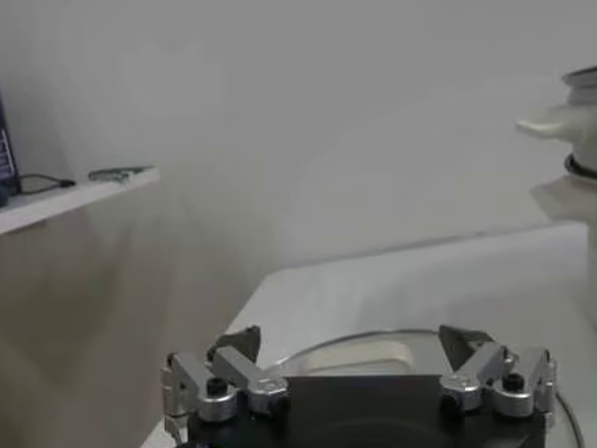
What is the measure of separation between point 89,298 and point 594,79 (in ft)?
2.887

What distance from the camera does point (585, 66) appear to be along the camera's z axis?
1.919ft

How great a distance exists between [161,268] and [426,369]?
57.4 centimetres

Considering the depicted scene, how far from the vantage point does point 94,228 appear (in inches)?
33.02

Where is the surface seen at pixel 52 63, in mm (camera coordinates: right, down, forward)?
(-410, -267, 772)

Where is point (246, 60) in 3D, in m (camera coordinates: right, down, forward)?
(-0.078, -0.248, 0.693)

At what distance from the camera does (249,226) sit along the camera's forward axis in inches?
30.08

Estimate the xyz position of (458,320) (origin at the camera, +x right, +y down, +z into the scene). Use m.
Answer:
(0.165, 0.099, 0.450)

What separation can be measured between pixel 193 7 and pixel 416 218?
46.8 cm

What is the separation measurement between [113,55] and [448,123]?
1.771ft

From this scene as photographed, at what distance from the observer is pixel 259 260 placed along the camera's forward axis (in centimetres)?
77.7

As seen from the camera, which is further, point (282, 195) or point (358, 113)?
point (282, 195)

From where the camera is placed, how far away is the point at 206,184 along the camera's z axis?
2.503 feet

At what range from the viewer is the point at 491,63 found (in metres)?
0.612

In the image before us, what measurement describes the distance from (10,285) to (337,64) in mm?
773

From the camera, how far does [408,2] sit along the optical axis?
0.618 meters

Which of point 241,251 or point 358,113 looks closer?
point 358,113

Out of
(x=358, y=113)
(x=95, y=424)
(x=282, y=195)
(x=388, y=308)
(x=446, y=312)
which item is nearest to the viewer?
(x=446, y=312)

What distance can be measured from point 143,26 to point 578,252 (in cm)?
70.6

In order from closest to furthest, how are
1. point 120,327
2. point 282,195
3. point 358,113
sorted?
point 358,113 < point 282,195 < point 120,327

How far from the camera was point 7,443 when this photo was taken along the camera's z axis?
1.048m

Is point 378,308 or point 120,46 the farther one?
point 120,46

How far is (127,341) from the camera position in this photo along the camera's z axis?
2.920 ft
